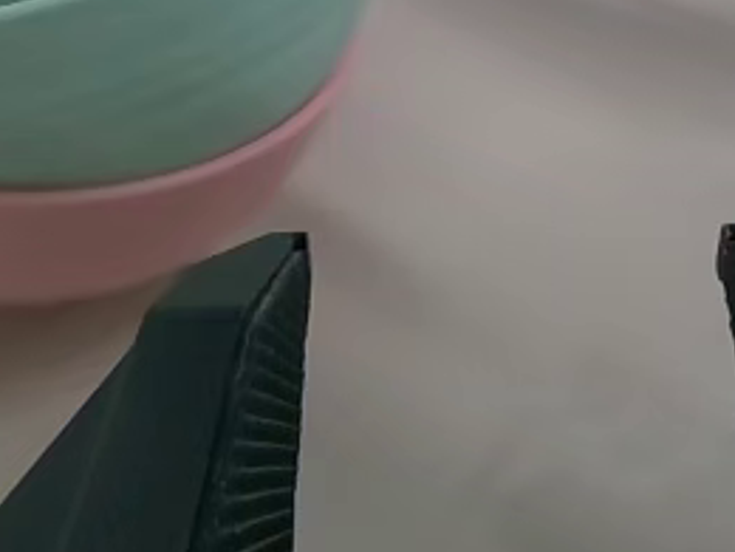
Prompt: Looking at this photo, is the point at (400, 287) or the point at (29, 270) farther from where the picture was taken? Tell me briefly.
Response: The more distant is the point at (400, 287).

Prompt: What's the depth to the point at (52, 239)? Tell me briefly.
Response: Its depth is about 0.186 metres.

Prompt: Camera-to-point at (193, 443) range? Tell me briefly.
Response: 0.068 metres.

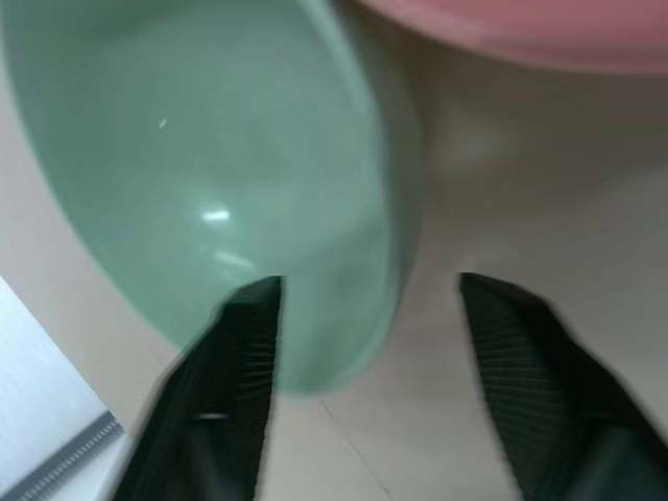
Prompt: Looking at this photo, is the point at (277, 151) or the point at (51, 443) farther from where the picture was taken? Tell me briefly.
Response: The more distant is the point at (51, 443).

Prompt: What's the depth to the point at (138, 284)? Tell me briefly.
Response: Its depth is about 0.154 metres.

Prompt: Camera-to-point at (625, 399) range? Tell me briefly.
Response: 0.065 metres.

